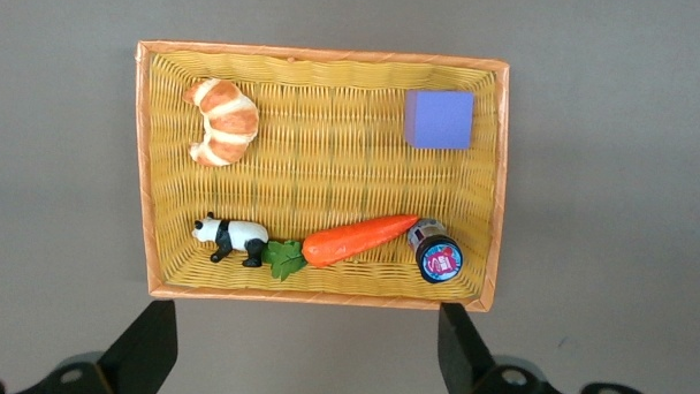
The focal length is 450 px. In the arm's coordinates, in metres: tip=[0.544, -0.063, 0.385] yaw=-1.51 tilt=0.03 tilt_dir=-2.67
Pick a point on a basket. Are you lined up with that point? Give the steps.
Basket: at (329, 161)
Where the gripper would land: (323, 175)
Gap right in the picture: about 0.008 m
Gap up in the picture: about 0.016 m
Picture right, in the arm's axes = (cos(yaw), sin(yaw)) = (cos(-1.51), sin(-1.51)) = (0.061, -0.998)
Picture up, in the arm's axes = (-sin(yaw), cos(yaw)) = (0.998, 0.061)
Move = gap right * picture right + gap up * picture up = 0.008 * (0.061, -0.998) + 0.016 * (0.998, 0.061) = (0.016, -0.007) m
New position = tip + move = (0.544, -0.063) + (0.016, -0.007) = (0.560, -0.070) m
Length of the move = sqrt(0.016^2 + (-0.007)^2) = 0.017 m
Lined up (within 0.02 m)? 0.017 < 0.02, so yes
